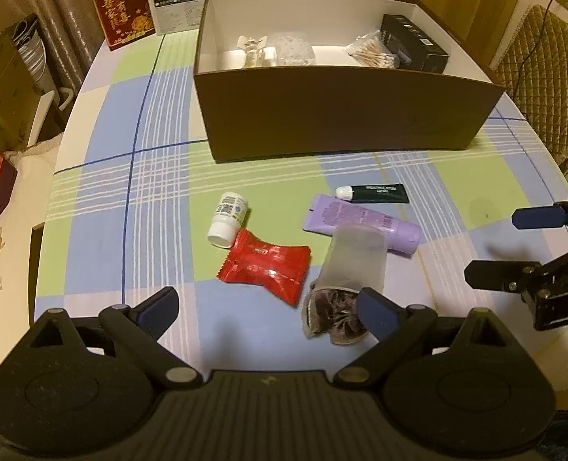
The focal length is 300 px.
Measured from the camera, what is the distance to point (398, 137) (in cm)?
31.3

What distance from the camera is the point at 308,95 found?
245 millimetres

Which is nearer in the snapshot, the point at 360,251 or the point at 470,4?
the point at 360,251

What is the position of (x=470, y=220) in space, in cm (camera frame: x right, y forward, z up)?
(21.9, 29.5, 1.0)

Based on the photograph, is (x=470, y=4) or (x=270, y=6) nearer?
(x=270, y=6)

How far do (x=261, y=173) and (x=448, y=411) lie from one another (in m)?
0.292

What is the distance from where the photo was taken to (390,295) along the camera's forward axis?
25.5cm

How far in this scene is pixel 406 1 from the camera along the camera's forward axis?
343 mm

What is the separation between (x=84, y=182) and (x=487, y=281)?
1.349ft

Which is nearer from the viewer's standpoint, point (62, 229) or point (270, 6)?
point (62, 229)

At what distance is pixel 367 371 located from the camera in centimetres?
6.4

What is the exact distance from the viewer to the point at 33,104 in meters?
0.795

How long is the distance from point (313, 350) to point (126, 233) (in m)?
0.215

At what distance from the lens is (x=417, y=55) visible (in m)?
0.336

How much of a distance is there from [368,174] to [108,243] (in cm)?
29.2

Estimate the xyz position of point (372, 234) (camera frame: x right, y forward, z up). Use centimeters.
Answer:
(7.7, 25.0, -0.4)

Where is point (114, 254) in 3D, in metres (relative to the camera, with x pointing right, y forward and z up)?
(-0.170, 0.262, -0.026)

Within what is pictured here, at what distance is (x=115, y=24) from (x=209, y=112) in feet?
1.277

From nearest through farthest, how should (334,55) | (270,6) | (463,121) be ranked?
(463,121) < (270,6) < (334,55)

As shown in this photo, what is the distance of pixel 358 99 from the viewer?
0.255 metres

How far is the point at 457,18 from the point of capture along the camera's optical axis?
623 millimetres

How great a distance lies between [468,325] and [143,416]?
0.298 feet

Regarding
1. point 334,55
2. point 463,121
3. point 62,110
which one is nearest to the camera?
point 463,121
